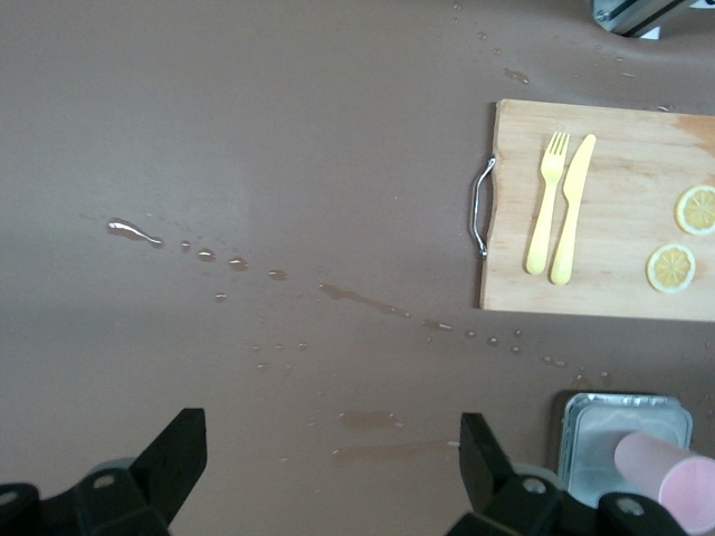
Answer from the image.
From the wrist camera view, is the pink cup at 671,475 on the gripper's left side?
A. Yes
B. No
B
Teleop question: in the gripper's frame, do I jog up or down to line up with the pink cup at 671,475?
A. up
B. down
B
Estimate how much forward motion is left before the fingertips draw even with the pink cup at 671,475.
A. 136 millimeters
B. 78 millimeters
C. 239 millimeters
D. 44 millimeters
C
